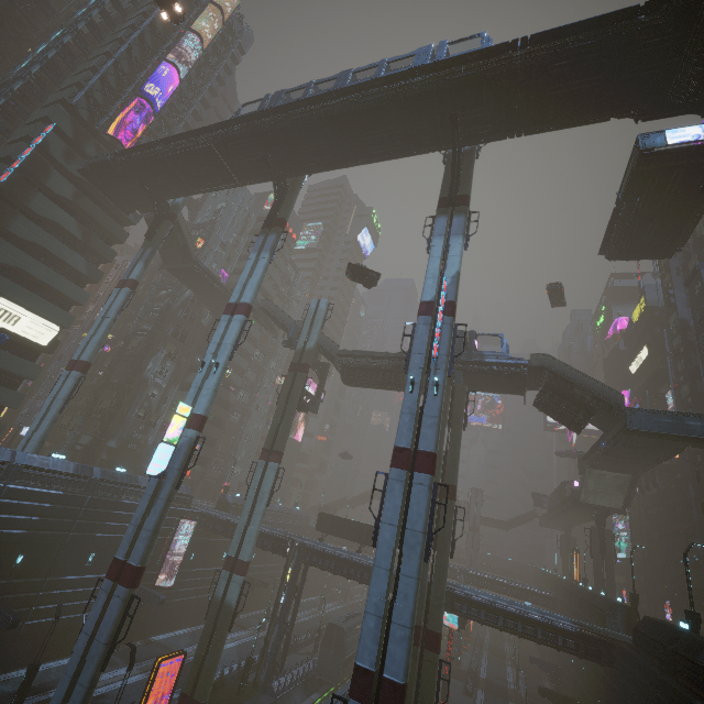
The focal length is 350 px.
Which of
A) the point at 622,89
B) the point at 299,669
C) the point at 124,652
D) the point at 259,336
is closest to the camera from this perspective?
the point at 622,89

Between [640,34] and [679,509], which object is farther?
[679,509]

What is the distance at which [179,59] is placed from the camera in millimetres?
48125

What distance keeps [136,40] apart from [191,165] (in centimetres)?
2490

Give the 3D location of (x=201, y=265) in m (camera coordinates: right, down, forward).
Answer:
(-19.00, -10.92, 44.53)

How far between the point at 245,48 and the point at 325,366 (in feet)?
188

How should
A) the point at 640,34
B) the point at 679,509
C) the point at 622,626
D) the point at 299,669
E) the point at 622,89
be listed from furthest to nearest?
the point at 679,509 > the point at 299,669 > the point at 622,626 > the point at 622,89 > the point at 640,34

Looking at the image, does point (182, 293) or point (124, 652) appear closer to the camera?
point (124, 652)

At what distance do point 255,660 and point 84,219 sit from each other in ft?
163

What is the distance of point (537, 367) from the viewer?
29828 millimetres

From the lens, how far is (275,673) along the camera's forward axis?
31938 millimetres

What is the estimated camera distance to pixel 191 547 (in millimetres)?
39750

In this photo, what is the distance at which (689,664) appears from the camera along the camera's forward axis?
16.3m

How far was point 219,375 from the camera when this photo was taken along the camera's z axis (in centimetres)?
2489

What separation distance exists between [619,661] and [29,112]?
7050 centimetres

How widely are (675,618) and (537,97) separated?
54712mm

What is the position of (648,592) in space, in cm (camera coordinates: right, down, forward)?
(4061, 3292, 4822)

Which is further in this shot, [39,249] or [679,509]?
[679,509]

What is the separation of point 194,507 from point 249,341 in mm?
28757

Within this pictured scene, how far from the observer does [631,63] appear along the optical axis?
63.9 ft

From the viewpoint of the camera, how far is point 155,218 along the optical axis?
37.6 metres

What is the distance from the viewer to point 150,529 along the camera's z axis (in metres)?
20.8

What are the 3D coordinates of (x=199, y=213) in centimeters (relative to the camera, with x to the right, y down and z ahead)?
(-2636, -2389, 6091)
